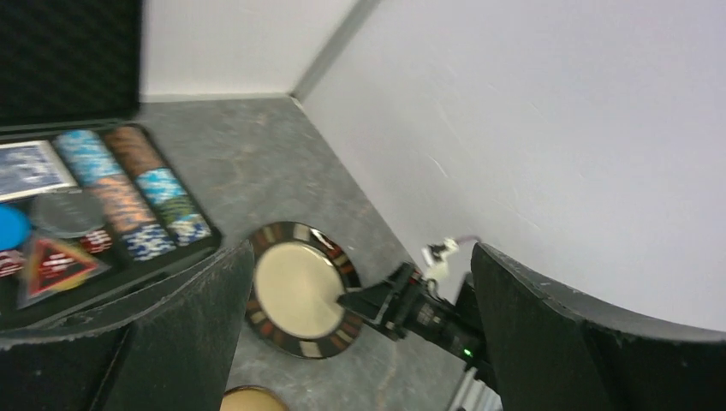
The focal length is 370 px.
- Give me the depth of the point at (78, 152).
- approx. 41.0 cm
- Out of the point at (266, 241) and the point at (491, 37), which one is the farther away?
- the point at (491, 37)
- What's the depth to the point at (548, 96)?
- approx. 64.6 cm
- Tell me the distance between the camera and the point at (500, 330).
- approx. 11.6 cm
